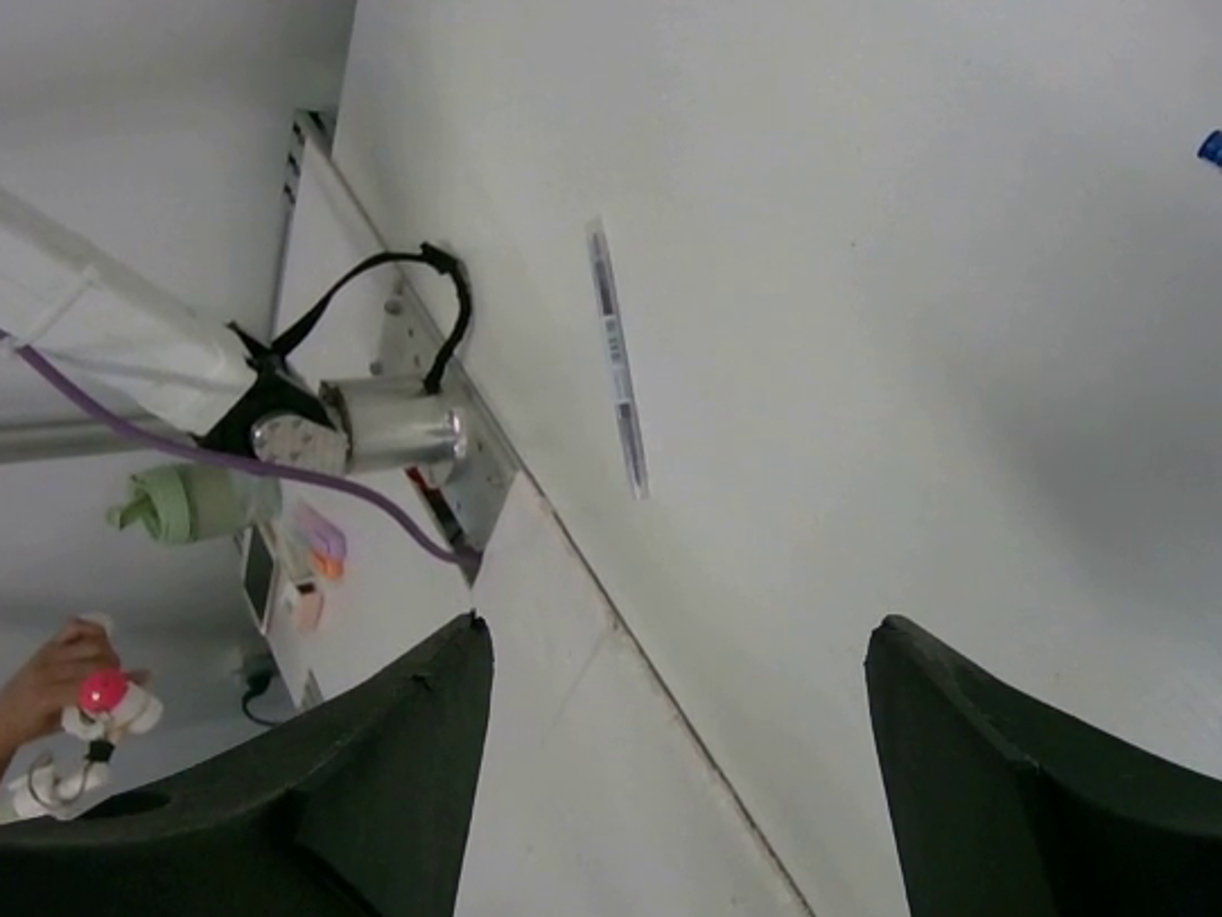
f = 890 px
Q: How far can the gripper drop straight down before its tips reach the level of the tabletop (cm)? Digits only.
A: 20.8
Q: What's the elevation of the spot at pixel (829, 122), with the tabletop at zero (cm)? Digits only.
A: 0.0
